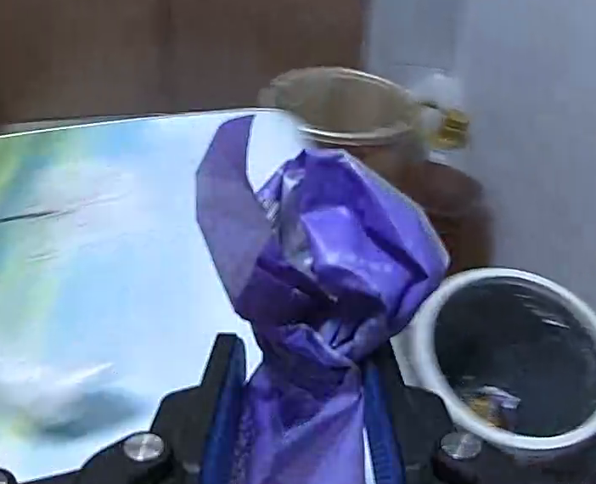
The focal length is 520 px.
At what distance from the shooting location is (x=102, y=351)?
0.27m

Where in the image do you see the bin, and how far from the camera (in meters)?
[524, 362], 0.642 meters

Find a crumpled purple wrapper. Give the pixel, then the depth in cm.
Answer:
[320, 268], 10.3 cm

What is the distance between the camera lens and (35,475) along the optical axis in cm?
21.3

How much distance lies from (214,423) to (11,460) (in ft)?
0.64

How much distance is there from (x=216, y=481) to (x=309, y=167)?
0.06 m

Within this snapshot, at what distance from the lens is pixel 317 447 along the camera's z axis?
109 mm

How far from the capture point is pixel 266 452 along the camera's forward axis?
110 millimetres

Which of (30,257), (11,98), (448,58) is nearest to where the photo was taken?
(30,257)

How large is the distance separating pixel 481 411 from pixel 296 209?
1.950 feet

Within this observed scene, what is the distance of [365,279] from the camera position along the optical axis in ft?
0.34

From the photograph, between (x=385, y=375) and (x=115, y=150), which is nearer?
(x=385, y=375)

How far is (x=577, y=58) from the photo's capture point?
571mm

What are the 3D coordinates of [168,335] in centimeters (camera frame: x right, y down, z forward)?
(-7.3, 5.3, 28.5)

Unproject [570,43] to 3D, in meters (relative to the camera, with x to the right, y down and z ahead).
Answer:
(0.358, -0.255, 0.579)

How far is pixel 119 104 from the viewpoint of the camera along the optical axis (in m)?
1.17

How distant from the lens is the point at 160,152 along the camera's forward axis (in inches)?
16.39

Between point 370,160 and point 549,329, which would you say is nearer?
point 549,329

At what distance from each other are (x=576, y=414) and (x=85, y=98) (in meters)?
1.18
